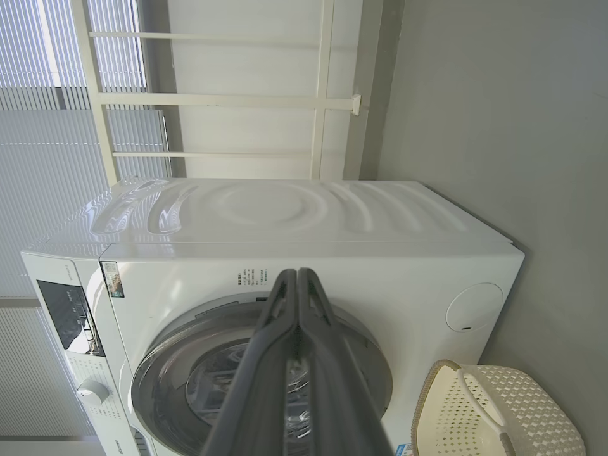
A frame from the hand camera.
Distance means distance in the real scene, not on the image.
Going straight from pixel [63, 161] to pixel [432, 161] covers 50 in.
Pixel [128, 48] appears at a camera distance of 39 in.
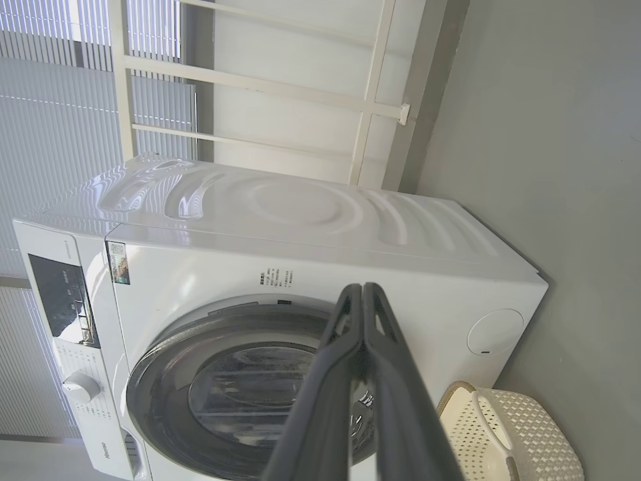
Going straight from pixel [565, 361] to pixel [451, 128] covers 30 in.
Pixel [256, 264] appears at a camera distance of 18 in.
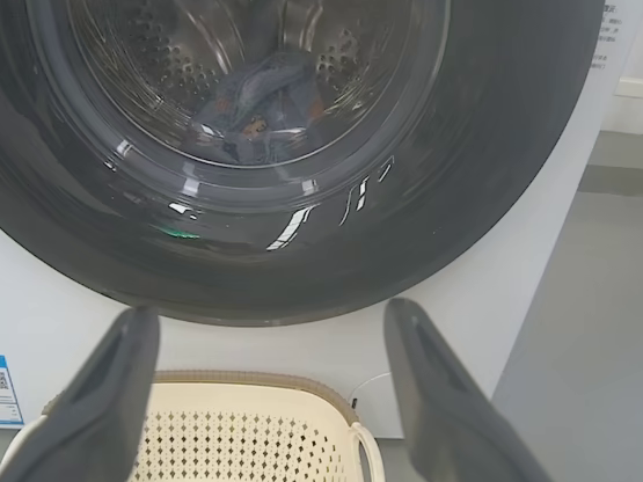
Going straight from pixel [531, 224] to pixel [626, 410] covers 16 in.
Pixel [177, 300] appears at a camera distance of 19 in.
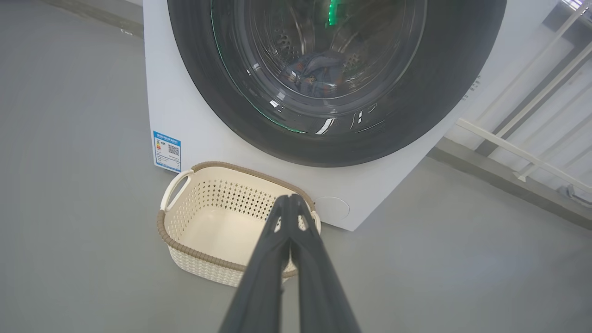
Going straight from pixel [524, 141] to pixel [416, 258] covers 44 in.
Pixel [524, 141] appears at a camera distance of 48 in.
